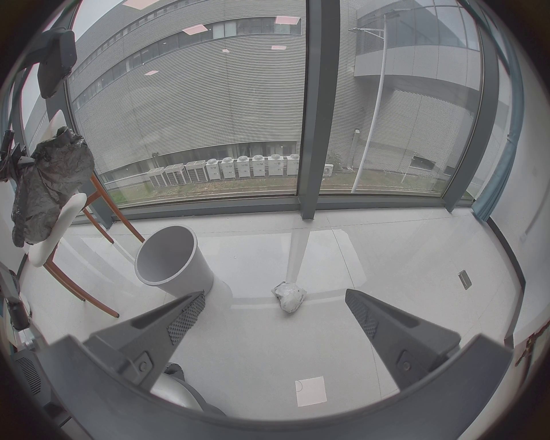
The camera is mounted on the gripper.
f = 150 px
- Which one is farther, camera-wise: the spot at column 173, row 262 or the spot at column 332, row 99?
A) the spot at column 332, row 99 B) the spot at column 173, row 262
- B
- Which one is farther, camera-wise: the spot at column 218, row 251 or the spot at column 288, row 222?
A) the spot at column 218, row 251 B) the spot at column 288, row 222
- B
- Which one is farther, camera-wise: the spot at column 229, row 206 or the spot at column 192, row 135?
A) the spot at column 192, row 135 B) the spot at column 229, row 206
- B
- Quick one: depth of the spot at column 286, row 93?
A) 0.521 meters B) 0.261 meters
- A
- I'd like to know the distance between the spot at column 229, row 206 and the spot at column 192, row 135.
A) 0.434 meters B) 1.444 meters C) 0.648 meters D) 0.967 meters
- A
